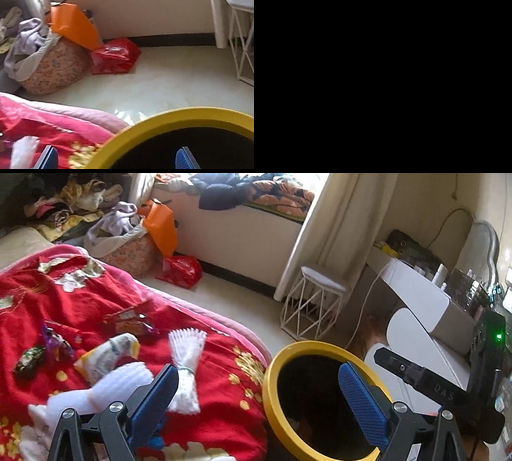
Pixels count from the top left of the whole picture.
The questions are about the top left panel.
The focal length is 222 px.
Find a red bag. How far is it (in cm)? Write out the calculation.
Location: (115, 55)
Opposite edges: (90, 57), (140, 55)
Size in pixels = √((140 − 90)² + (57 − 55)²) = 50 px
Physical size ≈ 36.2 cm
Distance from the camera = focal length × physical size ÷ size in pixels = 222 × 36.2 ÷ 50 = 160.7 cm
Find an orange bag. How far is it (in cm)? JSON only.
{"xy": [76, 25], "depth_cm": 151.2}
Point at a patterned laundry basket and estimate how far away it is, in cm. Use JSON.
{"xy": [54, 64], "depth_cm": 151.2}
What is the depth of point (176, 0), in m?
1.301
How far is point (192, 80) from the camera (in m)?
1.193
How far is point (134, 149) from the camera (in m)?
0.299
